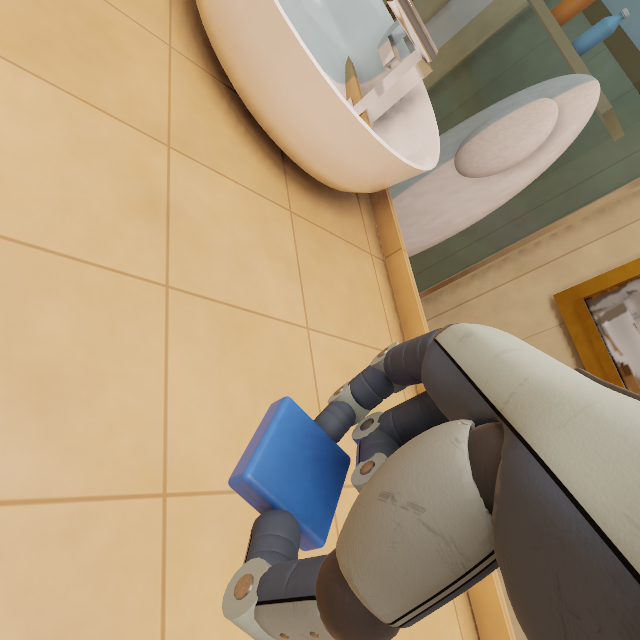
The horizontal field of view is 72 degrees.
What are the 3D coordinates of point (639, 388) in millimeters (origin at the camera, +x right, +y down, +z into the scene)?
(1036, 222, 1424)

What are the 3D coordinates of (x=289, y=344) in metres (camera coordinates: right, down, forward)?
(-0.038, 0.030, 0.543)

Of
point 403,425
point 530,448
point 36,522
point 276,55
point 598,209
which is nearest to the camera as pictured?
point 530,448

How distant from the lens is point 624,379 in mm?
1458

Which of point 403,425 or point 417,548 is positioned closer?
point 417,548

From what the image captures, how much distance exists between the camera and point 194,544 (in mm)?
359

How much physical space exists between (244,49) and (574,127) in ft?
3.06

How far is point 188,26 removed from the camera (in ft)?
2.23

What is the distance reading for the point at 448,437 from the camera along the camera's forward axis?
7.8cm

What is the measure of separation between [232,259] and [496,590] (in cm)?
53.9

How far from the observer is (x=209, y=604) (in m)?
0.35

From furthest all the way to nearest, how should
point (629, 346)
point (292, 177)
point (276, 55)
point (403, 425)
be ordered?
point (629, 346), point (292, 177), point (276, 55), point (403, 425)

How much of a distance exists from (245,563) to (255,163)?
0.62 m

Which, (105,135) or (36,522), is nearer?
(36,522)

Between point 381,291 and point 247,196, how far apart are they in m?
0.29

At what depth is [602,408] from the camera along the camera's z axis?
66 millimetres

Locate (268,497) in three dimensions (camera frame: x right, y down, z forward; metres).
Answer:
(-0.014, 0.049, 0.122)

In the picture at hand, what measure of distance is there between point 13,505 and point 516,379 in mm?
330

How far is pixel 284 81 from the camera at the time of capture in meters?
0.58

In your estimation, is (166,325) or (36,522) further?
(166,325)

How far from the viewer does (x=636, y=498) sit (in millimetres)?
54

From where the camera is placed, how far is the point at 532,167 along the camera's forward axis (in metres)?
1.17

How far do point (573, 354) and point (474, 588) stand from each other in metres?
1.26
